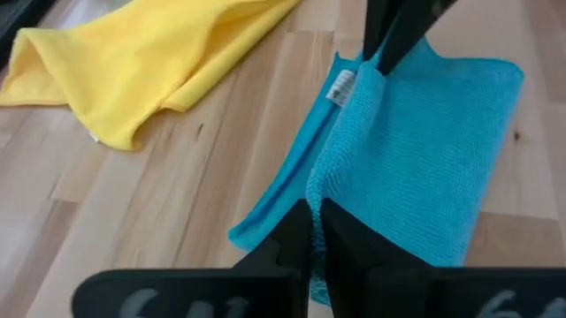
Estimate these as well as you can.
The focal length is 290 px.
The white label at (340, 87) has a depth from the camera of 18.9 centimeters.
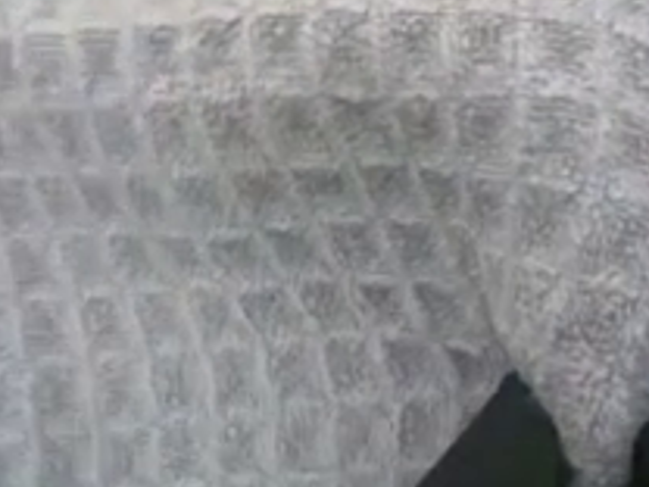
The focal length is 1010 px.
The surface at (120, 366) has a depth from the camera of 11.6 centimeters.
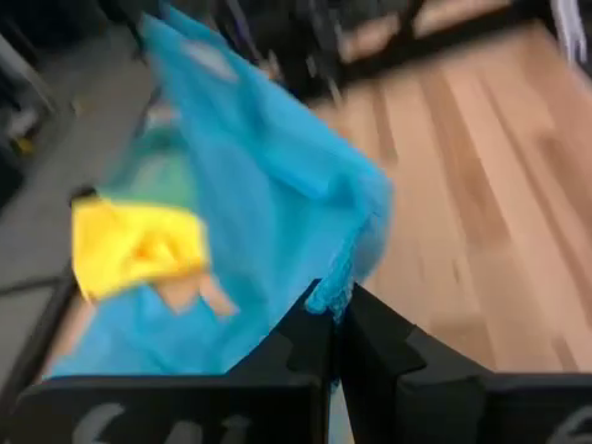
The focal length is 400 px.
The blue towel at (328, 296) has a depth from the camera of 9.1 centimeters.
